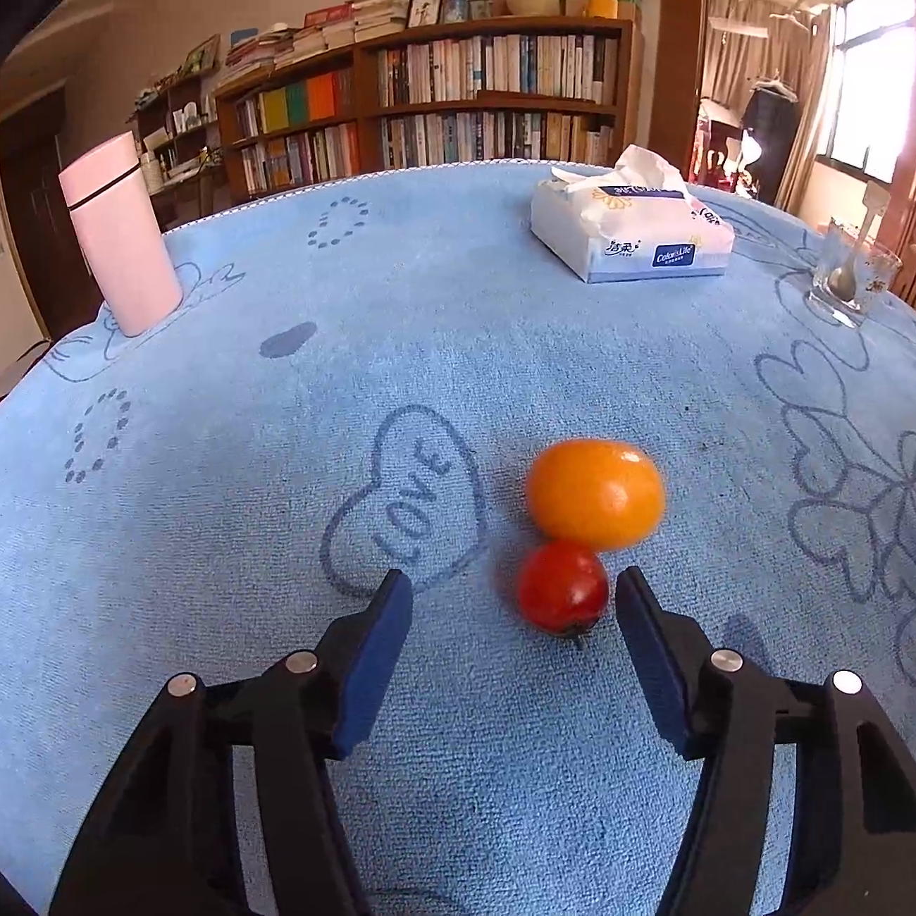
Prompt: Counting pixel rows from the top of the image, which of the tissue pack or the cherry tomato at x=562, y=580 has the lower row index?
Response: The tissue pack.

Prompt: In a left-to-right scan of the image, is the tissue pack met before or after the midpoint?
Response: After.

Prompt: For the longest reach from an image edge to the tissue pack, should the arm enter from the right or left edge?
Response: Left.

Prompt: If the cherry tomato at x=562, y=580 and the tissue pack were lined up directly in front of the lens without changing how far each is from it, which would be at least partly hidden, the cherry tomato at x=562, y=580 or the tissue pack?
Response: The tissue pack.

